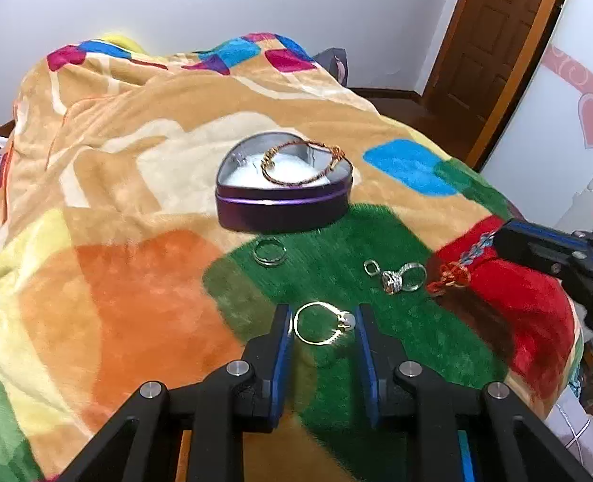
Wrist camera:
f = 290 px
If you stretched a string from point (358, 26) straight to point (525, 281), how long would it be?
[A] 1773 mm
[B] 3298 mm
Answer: A
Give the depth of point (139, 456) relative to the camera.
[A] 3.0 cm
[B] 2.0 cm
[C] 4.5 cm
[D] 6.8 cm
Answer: C
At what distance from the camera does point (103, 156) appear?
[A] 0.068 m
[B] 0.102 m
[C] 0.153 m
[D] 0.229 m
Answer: D
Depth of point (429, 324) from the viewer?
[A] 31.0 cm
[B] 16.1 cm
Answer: B
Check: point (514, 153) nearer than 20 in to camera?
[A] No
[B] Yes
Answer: A
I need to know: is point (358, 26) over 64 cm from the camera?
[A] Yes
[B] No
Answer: A
